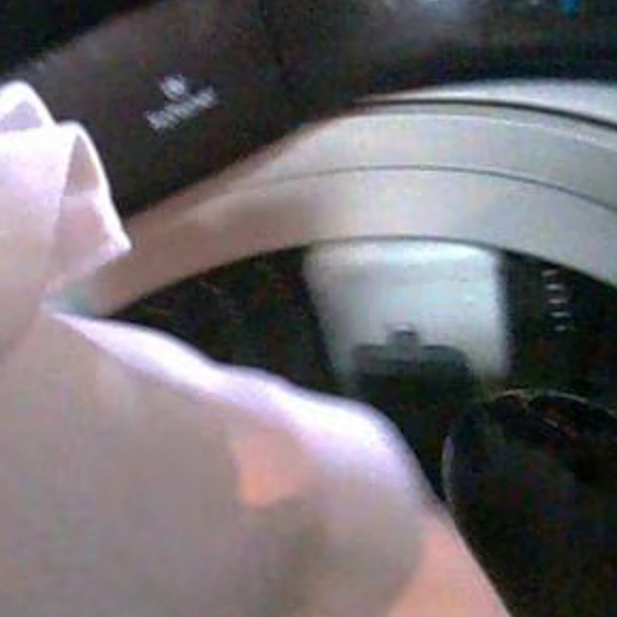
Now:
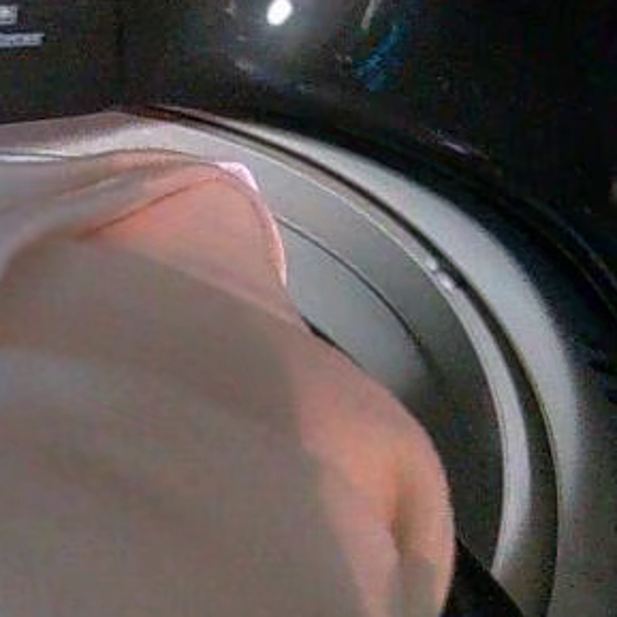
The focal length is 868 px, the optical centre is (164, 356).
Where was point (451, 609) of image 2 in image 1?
on the gripper
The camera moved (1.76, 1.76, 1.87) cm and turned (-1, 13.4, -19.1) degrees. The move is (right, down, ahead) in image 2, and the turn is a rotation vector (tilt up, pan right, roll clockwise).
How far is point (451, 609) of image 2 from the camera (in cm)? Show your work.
In image 1: it moves with the camera, so can't triangulate
Depth ≈ 6.7 cm
